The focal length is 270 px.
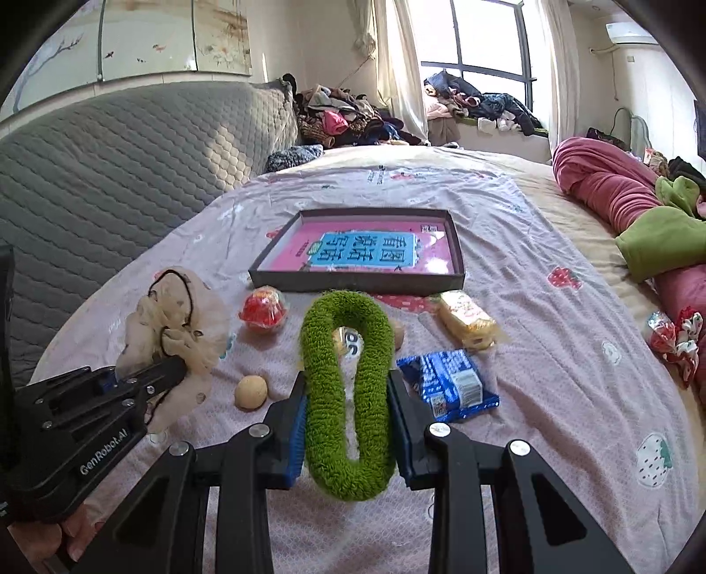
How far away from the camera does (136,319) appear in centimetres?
13.9

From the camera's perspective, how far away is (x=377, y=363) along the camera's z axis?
0.11m

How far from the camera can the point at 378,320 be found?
5.00 inches

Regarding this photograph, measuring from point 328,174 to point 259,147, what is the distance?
586mm

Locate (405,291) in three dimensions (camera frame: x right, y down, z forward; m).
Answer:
(0.070, -0.022, 0.341)

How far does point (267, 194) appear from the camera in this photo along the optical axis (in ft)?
2.44

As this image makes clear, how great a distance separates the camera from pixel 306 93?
164.6cm

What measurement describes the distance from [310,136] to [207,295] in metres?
1.82

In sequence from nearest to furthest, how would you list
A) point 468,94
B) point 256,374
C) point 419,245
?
point 256,374
point 419,245
point 468,94

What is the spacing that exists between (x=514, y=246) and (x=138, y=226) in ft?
3.05

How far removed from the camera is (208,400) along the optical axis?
0.23 metres

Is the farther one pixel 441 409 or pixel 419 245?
pixel 419 245

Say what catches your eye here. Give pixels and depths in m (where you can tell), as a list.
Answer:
- blue packet (450, 384): 0.199 m
- grey padded headboard (110, 177)
- green fuzzy scrunchie (347, 389)
- dark shallow tray (353, 283): 0.352 m
- red wrapped snack (264, 309): 0.277 m

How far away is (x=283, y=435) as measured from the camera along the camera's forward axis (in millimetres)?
75

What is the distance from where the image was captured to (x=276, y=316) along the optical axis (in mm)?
281

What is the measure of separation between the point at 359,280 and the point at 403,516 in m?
0.27

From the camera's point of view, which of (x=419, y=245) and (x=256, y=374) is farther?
(x=419, y=245)

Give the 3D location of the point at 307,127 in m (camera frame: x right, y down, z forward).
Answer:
(-0.294, -1.243, 1.547)
